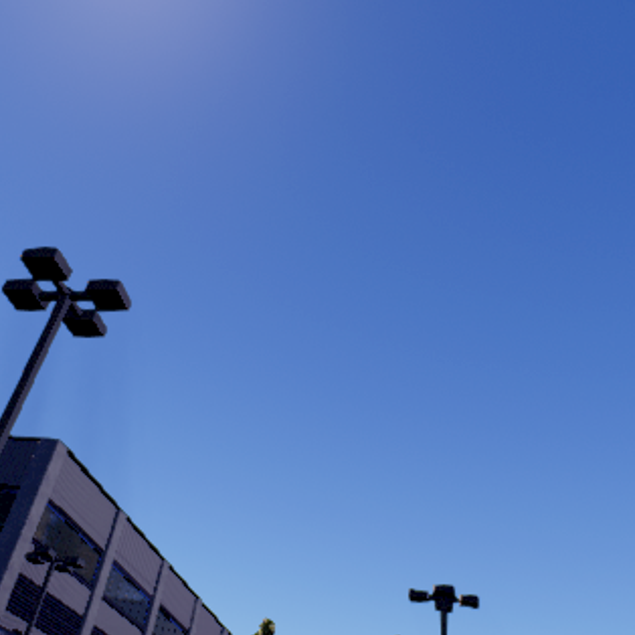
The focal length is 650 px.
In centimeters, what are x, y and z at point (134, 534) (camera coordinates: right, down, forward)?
(-1094, 1264, 3837)

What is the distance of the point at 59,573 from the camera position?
30627 mm

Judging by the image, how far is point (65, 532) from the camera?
103 ft

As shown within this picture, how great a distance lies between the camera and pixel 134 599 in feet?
127

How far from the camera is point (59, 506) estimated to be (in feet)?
100.0

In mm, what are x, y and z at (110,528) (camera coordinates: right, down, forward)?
(-11443, 11369, 35417)

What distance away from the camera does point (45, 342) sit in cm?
1152

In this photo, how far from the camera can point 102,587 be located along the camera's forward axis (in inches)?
1349

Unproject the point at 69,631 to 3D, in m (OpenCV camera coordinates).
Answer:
(-12.12, 15.08, 31.63)

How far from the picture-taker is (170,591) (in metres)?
43.9

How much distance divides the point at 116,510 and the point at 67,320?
2630 centimetres

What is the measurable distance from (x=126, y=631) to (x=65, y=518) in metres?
10.7

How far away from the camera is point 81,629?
32429 millimetres

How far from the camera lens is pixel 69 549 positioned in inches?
1247
